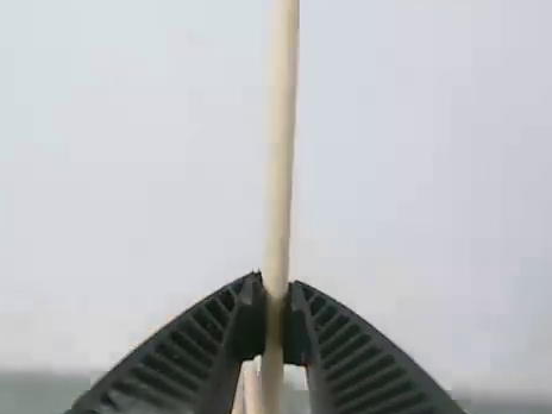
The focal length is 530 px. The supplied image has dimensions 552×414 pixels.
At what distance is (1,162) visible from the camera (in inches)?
20.34

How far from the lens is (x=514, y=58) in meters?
0.35

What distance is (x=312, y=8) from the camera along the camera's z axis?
1.238 feet

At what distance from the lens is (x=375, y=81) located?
39.0 cm

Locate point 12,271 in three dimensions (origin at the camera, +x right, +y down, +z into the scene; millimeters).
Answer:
(-273, 67, 584)

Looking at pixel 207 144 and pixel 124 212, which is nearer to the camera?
pixel 207 144

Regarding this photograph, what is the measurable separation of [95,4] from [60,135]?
12.5cm

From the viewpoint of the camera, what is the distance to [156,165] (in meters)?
0.48

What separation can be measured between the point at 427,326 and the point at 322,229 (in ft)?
0.43

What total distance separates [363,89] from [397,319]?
0.22 m

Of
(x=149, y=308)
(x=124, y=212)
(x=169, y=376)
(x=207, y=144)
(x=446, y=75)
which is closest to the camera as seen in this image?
(x=169, y=376)

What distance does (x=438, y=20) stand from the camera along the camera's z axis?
35.6 cm

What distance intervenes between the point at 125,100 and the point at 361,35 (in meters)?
0.20

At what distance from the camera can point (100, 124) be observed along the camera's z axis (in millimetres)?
471

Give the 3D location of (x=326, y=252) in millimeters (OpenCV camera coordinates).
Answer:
(45, 41, 477)

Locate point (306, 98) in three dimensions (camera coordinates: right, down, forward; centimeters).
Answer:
(2.3, -8.4, 41.1)

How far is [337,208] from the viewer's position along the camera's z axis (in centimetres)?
45.2

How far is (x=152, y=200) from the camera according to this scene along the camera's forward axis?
496 mm

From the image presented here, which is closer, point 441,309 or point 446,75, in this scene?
point 446,75

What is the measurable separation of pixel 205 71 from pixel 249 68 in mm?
37

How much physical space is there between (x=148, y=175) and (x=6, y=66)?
0.15m

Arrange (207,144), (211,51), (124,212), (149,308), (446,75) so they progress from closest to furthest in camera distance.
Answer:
(446,75), (211,51), (207,144), (124,212), (149,308)

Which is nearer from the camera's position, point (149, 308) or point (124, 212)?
point (124, 212)
